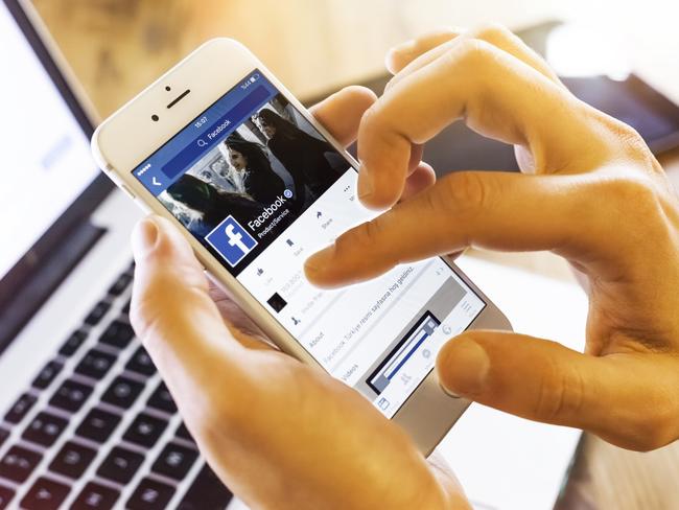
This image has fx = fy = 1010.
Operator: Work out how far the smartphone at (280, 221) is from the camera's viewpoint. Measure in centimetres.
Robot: About 30.0 cm
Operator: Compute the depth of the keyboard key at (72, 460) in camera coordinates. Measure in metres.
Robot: About 0.309 m
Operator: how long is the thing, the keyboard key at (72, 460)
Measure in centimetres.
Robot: About 1.5 cm
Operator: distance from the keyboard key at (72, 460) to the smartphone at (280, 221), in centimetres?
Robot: About 9.7 cm
